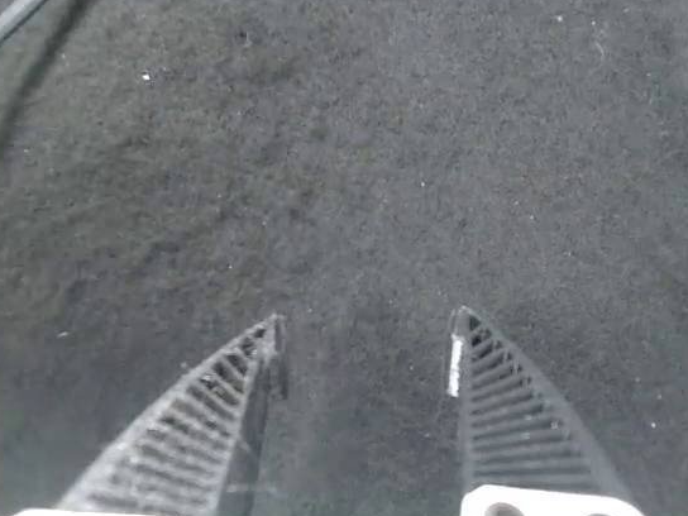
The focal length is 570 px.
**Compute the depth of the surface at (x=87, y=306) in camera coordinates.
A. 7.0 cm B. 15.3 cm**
B. 15.3 cm

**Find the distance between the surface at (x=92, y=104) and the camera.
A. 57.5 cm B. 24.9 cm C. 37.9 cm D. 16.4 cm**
D. 16.4 cm

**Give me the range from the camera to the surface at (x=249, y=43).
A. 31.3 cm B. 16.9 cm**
B. 16.9 cm

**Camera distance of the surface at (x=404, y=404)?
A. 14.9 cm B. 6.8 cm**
A. 14.9 cm

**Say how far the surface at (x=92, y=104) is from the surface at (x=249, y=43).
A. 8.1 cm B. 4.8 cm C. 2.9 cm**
B. 4.8 cm

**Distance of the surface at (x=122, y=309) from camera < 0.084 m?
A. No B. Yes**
A. No

